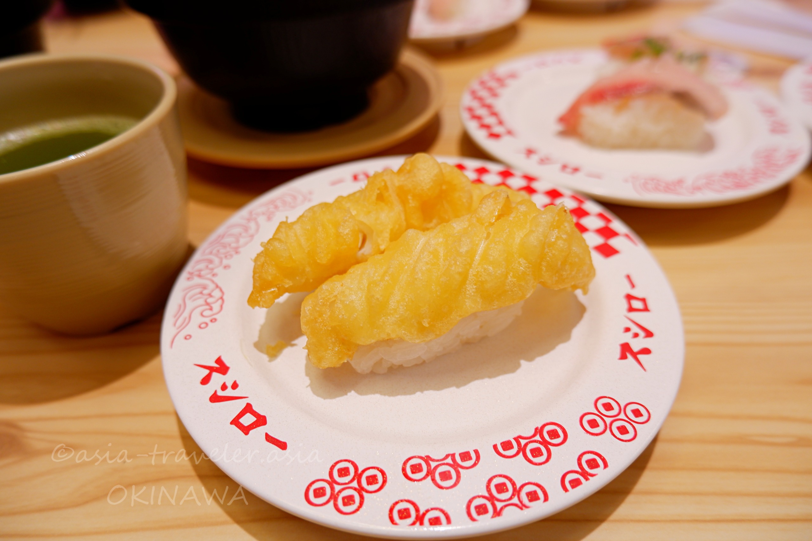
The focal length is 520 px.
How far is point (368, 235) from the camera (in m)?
0.146
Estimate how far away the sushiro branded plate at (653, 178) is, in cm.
24.7
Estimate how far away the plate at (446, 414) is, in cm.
16.6
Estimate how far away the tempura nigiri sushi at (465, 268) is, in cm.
14.6
